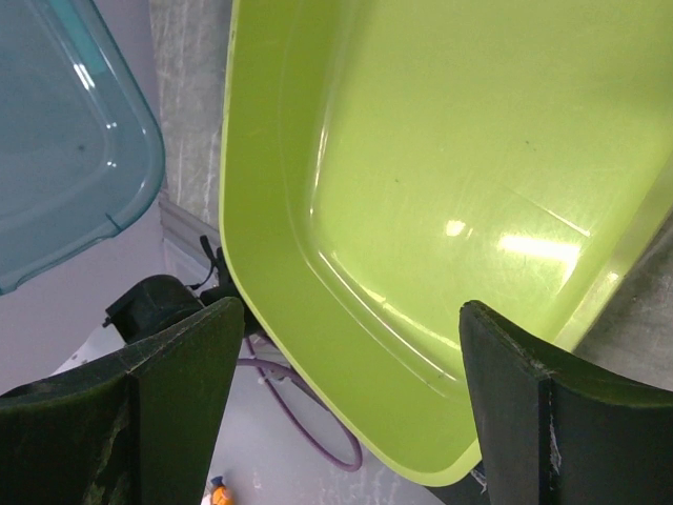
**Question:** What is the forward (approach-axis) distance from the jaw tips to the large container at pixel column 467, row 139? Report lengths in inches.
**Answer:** Looks like 6.2in.

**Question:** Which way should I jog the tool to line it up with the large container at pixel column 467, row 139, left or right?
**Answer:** I'm going with right.

